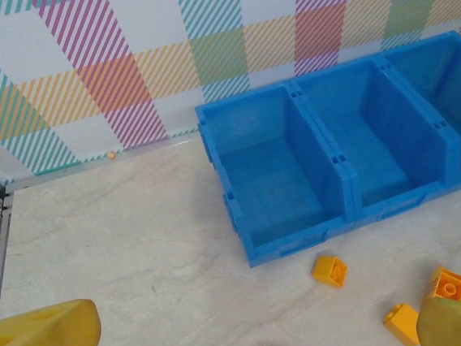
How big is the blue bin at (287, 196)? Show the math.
Real size ≈ 24.6 cm
Opposite edges: (252, 92), (306, 247)
Size in the image = √((306 - 252)² + (247 - 92)²) = 164 px
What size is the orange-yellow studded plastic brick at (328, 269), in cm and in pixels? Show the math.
Real size ≈ 4.4 cm
Opposite edges: (315, 265), (346, 275)
Size in the image = √((346 - 315)² + (275 - 265)²) = 33 px
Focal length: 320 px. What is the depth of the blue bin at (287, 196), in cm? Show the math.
Depth = focal length · real size / size in the image = 320 · 24.6 / 164 = 48.0 cm
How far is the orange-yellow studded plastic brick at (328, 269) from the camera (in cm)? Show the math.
Depth = focal length · real size / size in the image = 320 · 4.4 / 33 = 42.7 cm
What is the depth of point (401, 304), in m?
0.390
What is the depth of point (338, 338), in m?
0.403
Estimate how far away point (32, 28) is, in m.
0.412
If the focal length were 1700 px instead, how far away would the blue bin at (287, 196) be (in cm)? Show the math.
Depth = focal length · real size / size in the image = 1700 · 24.6 / 164 = 255.0 cm
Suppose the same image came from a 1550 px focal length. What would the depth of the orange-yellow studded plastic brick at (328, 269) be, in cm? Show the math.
Depth = focal length · real size / size in the image = 1550 · 4.4 / 33 = 206.7 cm
